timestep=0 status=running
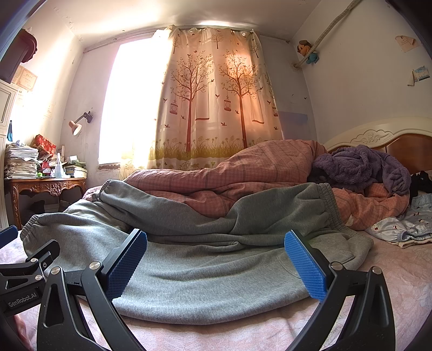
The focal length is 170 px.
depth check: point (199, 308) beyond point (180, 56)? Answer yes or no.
No.
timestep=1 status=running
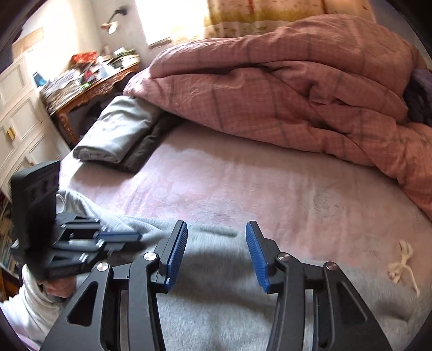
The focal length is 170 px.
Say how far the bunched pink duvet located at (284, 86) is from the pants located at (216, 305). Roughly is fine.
Approximately 13 inches.
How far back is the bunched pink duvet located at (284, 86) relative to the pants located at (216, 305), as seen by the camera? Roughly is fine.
Approximately 5 inches.
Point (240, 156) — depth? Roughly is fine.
Approximately 12 inches.
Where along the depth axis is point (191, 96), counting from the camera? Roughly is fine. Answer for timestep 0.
Approximately 56 inches.
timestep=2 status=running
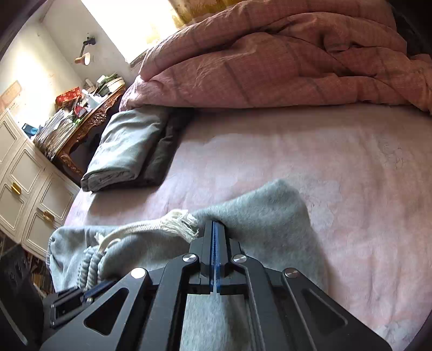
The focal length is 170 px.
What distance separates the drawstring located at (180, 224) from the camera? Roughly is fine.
Approximately 5 inches.
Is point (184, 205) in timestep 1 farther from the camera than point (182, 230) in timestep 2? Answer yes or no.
Yes.
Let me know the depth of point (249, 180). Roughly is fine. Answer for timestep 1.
Approximately 10 inches.
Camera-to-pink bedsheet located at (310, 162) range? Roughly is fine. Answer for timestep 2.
Approximately 7 inches.
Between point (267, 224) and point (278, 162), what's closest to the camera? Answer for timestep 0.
Point (267, 224).
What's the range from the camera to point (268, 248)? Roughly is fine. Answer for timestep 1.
Approximately 3 inches.
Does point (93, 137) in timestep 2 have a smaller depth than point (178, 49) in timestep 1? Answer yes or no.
No.
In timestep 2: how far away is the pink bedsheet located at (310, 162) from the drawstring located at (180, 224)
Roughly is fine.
Approximately 6 inches.
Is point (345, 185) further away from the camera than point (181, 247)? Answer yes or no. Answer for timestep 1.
Yes.
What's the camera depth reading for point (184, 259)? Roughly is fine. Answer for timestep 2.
Approximately 3 inches.
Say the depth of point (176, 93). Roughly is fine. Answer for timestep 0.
Approximately 54 inches.
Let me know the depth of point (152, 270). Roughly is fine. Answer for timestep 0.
Approximately 11 inches.
